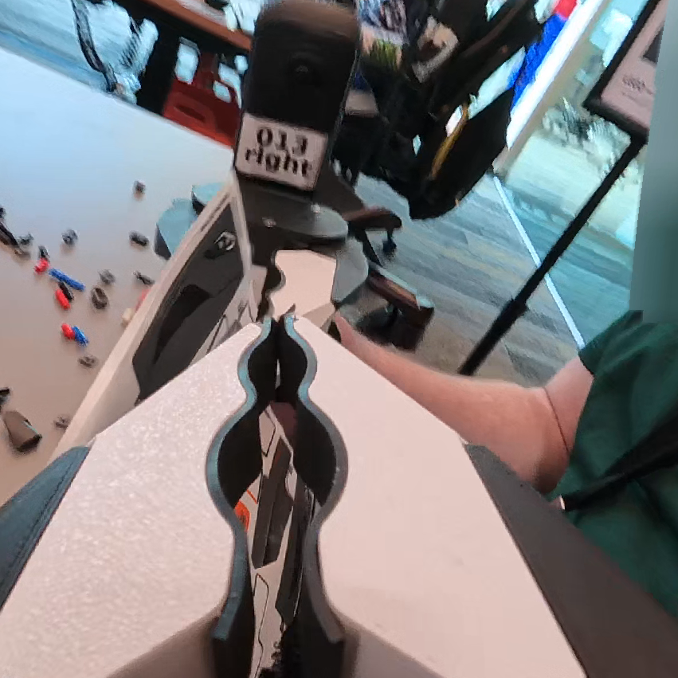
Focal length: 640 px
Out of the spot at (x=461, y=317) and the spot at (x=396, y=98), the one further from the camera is the spot at (x=461, y=317).
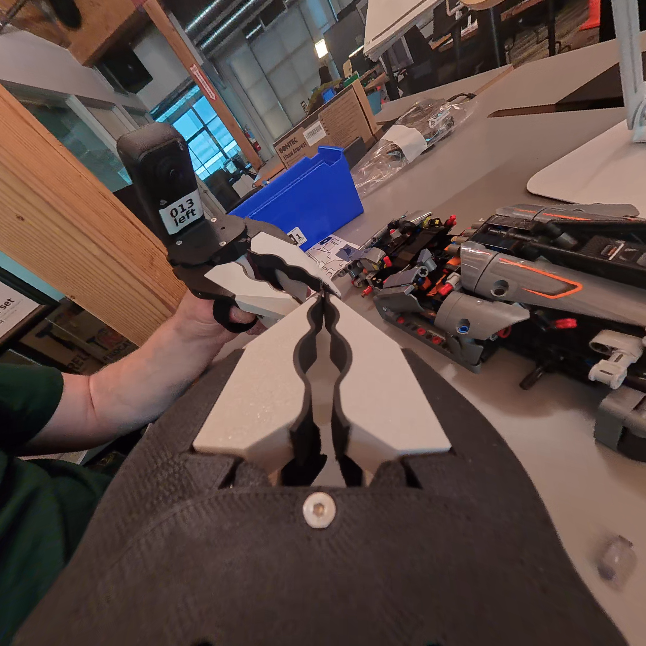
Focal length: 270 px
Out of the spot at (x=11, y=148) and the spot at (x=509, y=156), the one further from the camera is the spot at (x=11, y=148).
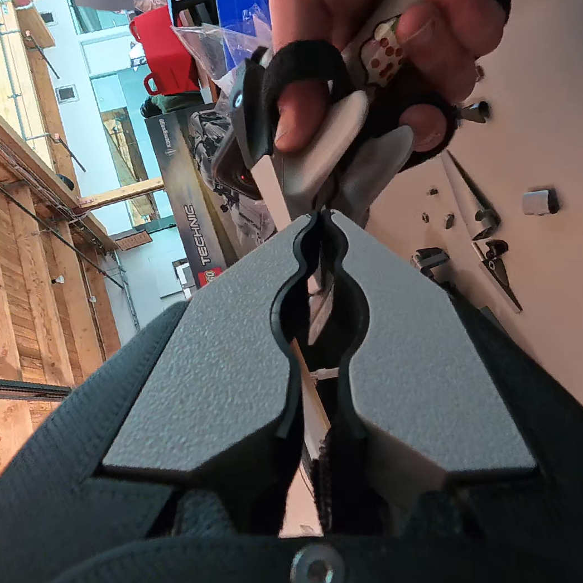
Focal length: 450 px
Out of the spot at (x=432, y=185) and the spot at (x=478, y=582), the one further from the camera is the spot at (x=432, y=185).
